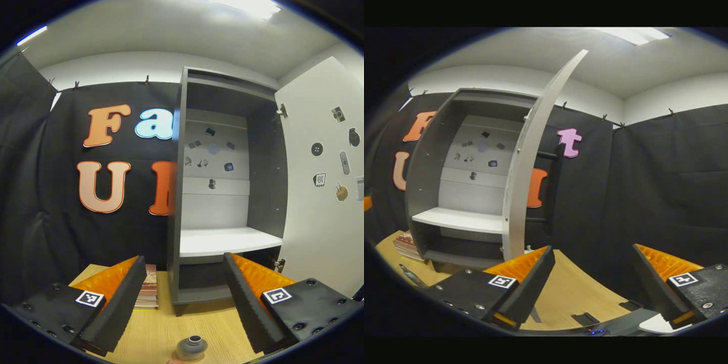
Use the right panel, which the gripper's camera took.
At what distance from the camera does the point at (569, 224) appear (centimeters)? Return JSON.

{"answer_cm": 112.2}

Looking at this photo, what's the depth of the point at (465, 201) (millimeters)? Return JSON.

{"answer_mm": 772}

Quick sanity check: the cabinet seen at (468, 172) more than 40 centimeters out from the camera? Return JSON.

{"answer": true}

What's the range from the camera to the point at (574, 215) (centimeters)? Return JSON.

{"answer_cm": 114.1}

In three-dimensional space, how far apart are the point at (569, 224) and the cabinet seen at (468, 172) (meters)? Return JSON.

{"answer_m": 0.781}

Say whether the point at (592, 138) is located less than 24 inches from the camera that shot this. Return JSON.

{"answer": false}

